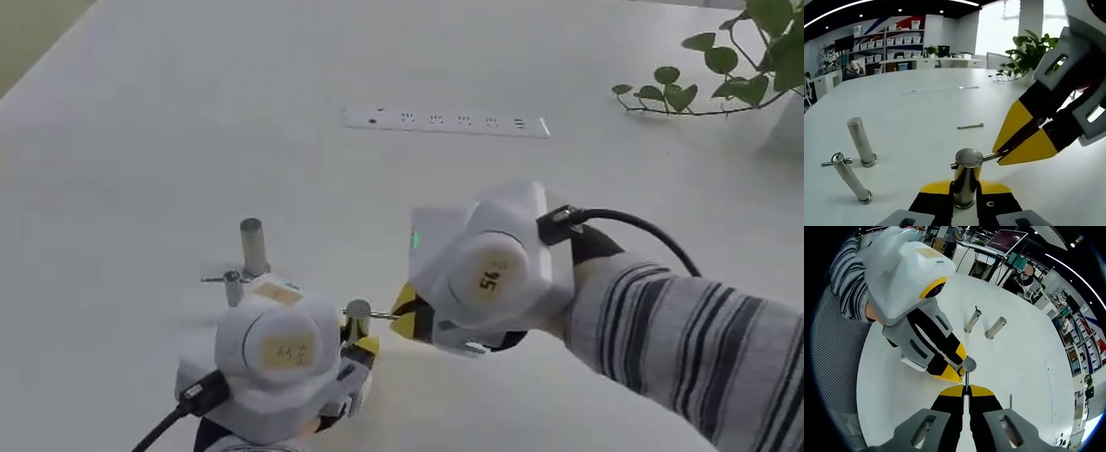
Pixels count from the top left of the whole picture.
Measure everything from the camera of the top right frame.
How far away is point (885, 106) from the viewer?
1.033 feet

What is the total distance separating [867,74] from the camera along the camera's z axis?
4.017 metres

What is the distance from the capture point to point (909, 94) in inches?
15.73

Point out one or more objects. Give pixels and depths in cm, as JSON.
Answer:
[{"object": "metal pin", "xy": [966, 168], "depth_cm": 8.3}]

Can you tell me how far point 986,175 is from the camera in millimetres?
147

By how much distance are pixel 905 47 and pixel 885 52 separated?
76.3cm

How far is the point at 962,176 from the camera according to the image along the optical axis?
0.087 m

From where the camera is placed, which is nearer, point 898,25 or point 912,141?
point 912,141

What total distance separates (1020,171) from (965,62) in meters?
3.368

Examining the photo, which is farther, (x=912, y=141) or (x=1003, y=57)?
(x=1003, y=57)

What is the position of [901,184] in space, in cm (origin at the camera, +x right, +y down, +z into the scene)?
(-6.1, 8.0, 12.5)

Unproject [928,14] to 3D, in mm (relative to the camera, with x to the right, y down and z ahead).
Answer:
(-1099, -3946, 4173)

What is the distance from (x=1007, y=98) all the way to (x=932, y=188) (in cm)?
40.9

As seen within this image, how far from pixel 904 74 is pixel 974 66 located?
8.739ft

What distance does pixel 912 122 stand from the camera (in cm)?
25.1

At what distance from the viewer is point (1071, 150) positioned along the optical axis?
18.5 centimetres

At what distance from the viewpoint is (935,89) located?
46.2 cm

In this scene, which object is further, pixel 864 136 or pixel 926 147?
pixel 926 147
